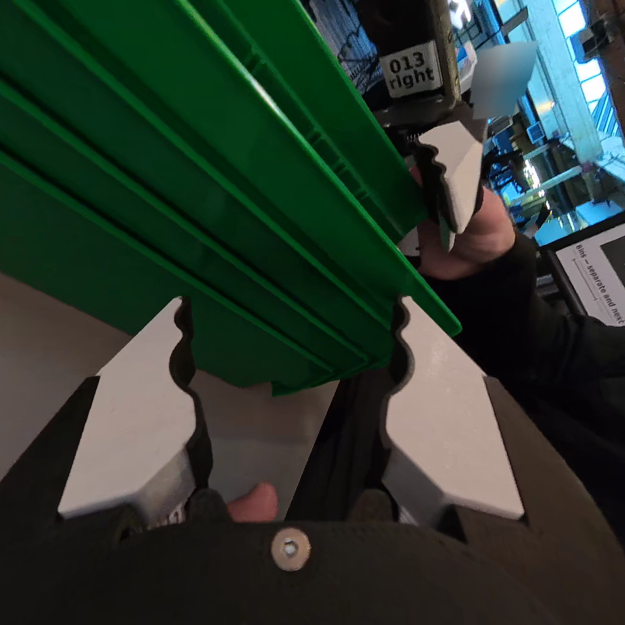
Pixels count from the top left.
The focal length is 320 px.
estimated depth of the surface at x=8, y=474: 6 centimeters.
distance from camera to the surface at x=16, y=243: 15 centimeters.
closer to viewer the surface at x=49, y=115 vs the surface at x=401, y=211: The surface at x=49, y=115.
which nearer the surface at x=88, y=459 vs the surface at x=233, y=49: The surface at x=88, y=459.
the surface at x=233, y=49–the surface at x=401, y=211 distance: 14 centimeters.
